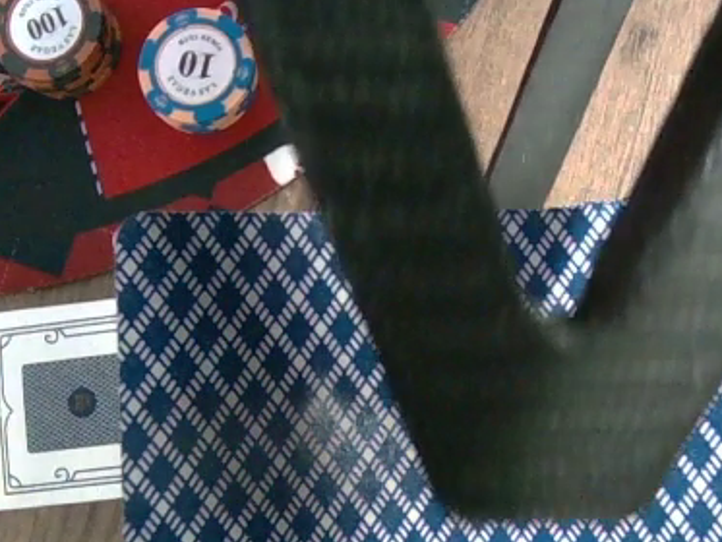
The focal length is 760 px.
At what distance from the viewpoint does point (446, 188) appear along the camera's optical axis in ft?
0.142

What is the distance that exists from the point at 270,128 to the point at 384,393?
0.704 feet

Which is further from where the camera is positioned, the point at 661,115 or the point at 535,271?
the point at 661,115

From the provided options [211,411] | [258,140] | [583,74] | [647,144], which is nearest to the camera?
[211,411]

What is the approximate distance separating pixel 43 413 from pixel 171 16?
13.8 cm

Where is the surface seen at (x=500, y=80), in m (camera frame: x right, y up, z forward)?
(0.049, 0.066, 0.261)

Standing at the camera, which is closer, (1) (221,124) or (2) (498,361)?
(2) (498,361)

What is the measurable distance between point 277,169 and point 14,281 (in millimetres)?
102

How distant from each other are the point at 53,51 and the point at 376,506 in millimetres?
247

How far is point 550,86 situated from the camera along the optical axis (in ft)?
0.382

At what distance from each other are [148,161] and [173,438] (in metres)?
0.224

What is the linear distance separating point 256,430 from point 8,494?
0.726 ft

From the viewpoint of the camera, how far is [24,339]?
0.261 metres

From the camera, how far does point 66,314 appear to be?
25.9 cm

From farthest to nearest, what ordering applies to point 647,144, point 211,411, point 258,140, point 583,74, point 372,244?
point 258,140 > point 647,144 > point 583,74 > point 211,411 > point 372,244

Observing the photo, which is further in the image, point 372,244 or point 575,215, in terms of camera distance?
point 575,215

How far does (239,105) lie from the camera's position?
263 millimetres

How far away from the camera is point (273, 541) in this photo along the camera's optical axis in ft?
0.223

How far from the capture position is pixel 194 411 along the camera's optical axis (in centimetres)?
6.9

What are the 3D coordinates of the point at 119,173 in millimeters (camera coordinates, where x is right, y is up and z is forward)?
(-85, 34, 280)

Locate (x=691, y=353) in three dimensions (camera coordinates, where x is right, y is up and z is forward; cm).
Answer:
(2.1, -0.5, 4.6)

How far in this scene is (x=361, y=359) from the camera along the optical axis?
69mm

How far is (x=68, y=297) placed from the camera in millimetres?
281
